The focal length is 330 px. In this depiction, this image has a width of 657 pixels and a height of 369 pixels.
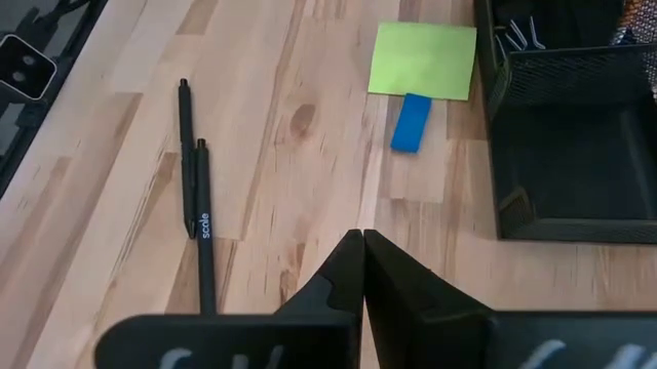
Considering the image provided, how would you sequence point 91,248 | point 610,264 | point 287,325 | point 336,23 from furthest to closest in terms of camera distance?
point 336,23, point 91,248, point 610,264, point 287,325

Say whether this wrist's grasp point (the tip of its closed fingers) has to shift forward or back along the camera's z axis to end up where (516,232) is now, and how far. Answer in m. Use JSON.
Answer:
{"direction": "forward", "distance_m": 0.078}

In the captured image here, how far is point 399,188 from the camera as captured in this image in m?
0.231

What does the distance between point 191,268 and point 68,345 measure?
9.7cm

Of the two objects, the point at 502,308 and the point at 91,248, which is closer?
the point at 502,308

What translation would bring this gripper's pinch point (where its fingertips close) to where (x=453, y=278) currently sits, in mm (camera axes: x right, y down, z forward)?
(63, 38, 95)

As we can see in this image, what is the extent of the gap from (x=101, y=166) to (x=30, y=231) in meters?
0.072

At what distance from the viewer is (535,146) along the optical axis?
224 mm

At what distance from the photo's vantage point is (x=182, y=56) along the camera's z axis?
31.0 cm

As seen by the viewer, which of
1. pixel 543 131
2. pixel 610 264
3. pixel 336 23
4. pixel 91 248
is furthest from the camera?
pixel 336 23

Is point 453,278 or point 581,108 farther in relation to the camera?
point 581,108

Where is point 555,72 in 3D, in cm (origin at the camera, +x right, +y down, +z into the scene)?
(13.6, -7.0, 20.3)

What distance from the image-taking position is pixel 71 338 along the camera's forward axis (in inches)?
8.93

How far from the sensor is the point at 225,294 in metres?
0.222

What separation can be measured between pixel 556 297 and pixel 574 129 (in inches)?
4.45

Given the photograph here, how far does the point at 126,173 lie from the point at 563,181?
32.1 centimetres

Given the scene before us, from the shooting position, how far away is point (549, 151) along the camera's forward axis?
0.221 meters

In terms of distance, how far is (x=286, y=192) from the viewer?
0.796 feet

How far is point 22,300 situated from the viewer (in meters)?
0.242

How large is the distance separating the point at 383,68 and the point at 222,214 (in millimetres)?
164

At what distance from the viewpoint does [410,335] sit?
61 millimetres

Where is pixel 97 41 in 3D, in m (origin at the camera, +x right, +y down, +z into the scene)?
(-0.240, -0.147, 0.335)

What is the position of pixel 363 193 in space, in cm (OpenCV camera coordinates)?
(2.1, 0.5, 23.3)

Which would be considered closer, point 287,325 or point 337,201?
point 287,325

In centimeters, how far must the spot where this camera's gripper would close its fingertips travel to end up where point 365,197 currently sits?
12.4

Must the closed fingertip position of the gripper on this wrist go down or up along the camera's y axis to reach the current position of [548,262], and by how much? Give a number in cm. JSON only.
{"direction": "down", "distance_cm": 2.8}

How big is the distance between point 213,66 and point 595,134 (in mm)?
303
